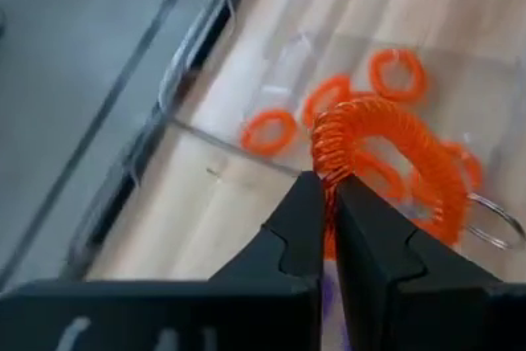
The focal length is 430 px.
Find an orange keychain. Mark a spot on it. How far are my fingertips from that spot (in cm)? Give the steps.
Where the fingertips would meet: pixel (334, 197), depth ≈ 11.0 cm
Orange keychain: pixel (266, 149), depth ≈ 41.5 cm
Forward = object depth − fingertip depth = 41.5 − 11.0 = 30.5 cm
Right of the fingertips ≈ -3.7 cm
Down from the fingertips ≈ 0.7 cm
Straight-line distance = √(forward² + right² + down²) = √(30.5² + (-3.7)² + 0.7²) = 30.7 cm
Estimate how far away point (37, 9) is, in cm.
271.1
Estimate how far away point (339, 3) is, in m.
0.475
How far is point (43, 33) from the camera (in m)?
2.554
